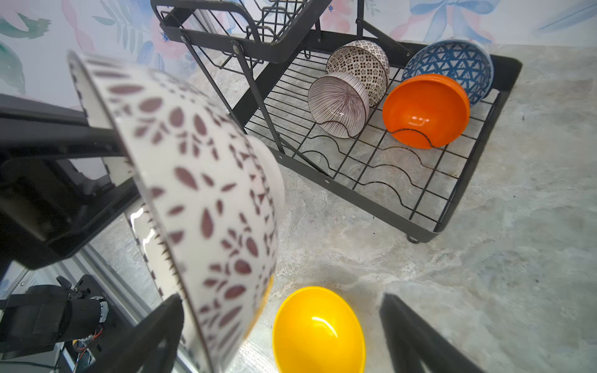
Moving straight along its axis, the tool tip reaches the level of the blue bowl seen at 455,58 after 31.7 cm.
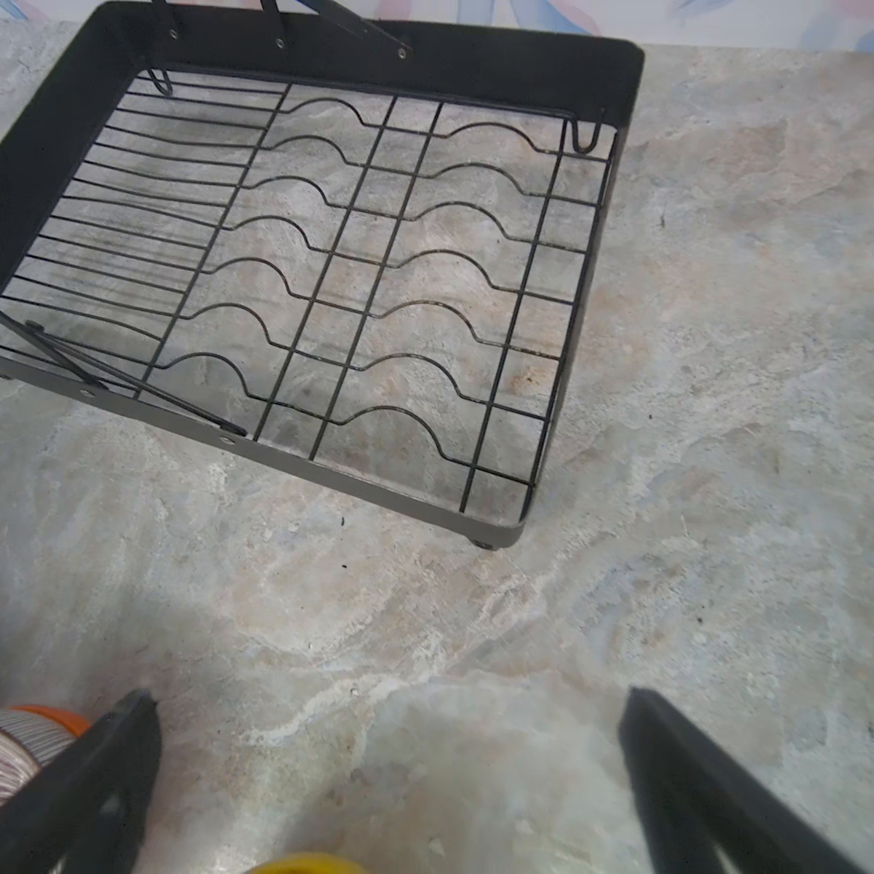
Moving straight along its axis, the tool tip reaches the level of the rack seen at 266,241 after 31.6 cm.
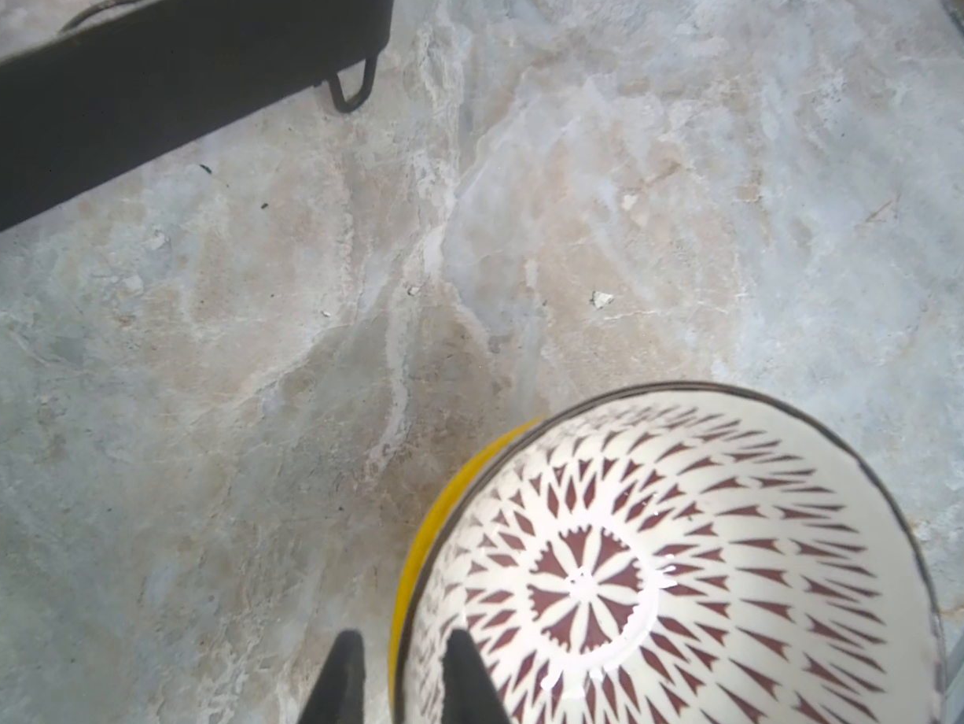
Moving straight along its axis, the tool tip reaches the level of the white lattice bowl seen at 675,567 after 4.9 cm.
